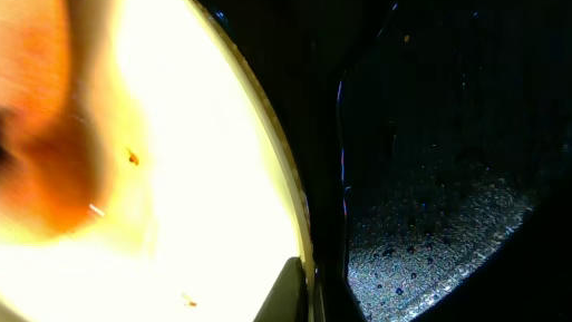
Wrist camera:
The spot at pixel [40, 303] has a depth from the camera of 14.9 centimeters.
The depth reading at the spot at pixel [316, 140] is 9.2 centimeters.
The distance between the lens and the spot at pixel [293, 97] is 9.1 centimeters.
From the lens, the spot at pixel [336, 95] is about 8.7 centimeters away.
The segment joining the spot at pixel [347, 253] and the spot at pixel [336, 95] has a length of 4.4 centimeters.
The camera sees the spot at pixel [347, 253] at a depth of 9.9 centimeters.
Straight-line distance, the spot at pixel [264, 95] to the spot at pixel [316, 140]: 1.7 centimeters.
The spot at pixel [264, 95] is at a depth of 9.2 centimeters.
